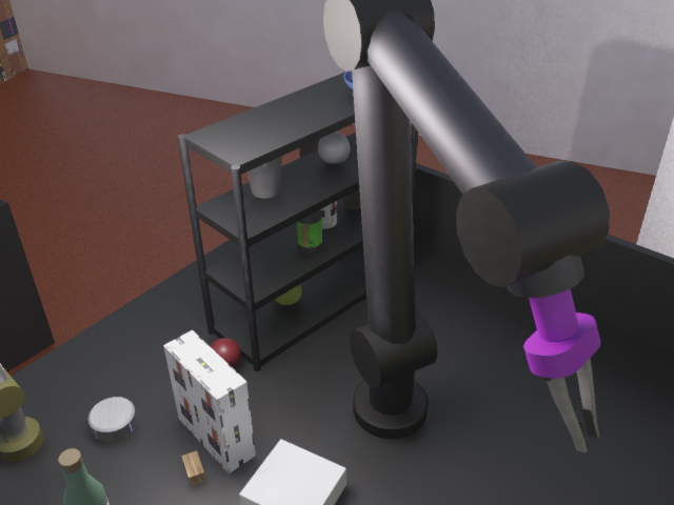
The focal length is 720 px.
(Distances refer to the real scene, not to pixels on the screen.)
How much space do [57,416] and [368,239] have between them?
2.352 ft

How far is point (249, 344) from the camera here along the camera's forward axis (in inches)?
59.65

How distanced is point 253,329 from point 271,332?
0.456ft

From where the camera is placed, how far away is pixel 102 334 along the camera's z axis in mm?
1572

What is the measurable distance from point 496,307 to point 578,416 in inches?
13.06

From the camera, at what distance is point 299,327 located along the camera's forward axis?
155.6 centimetres

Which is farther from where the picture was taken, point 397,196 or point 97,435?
point 97,435

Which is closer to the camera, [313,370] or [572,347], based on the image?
[572,347]

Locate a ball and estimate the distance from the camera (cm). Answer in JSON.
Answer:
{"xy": [334, 148], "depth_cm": 146.5}

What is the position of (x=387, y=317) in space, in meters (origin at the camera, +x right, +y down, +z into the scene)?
(0.084, 0.109, 1.209)

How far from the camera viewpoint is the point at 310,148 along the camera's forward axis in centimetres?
193.3

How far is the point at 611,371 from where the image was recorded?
1.47m

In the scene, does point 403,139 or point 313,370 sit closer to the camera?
point 403,139

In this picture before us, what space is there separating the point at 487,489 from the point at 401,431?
179 millimetres

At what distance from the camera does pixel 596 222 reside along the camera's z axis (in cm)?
74.4

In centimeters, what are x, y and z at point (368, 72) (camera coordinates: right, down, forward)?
(4.3, -25.2, 100.7)

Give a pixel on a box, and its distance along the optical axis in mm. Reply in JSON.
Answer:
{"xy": [211, 400], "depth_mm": 1185}

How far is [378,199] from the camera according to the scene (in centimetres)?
110.2

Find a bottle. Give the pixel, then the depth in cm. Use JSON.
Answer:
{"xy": [310, 233], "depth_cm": 148.5}

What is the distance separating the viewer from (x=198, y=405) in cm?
124.9

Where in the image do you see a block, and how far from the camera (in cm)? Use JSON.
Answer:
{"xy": [194, 468], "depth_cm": 125.7}
